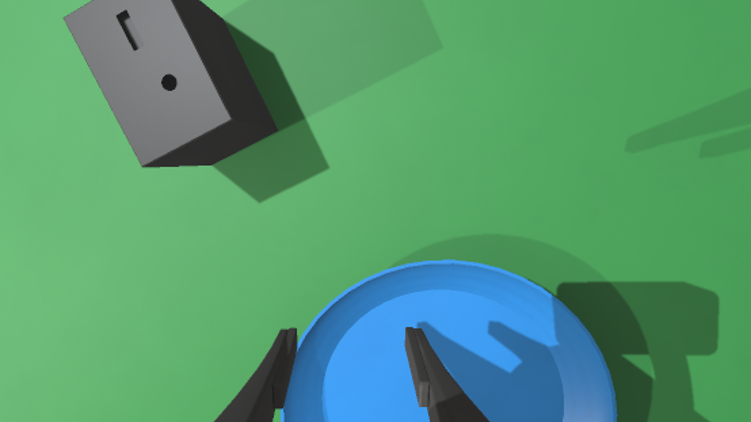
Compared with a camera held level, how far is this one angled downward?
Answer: 83°.
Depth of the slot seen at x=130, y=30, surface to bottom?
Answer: 0.003m.
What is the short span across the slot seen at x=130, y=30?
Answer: 0.005m.
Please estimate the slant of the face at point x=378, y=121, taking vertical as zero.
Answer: 90°.
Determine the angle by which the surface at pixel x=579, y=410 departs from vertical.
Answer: 54°.
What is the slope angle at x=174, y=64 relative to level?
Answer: 0°.
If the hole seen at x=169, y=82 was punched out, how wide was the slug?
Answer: 0.006m.
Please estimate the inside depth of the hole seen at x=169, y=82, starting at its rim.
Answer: 0.006m.
